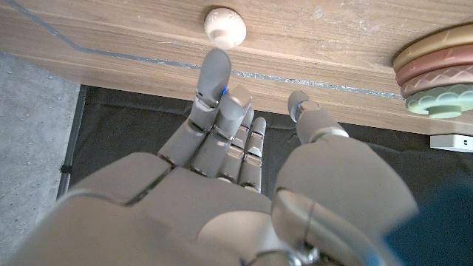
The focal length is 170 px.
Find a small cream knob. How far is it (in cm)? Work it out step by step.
Position in the image: (224, 25)
Edges: (211, 39), (239, 15)
Span in pixels = √((239 - 211)² + (39 - 15)²) = 37 px
True span ≈ 4.1 cm
Distance = focal length · true span / span in pixels = 170 · 4.1 / 37 = 18.8 cm
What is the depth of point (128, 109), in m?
0.561
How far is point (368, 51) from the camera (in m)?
0.223
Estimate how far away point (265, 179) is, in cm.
57.2
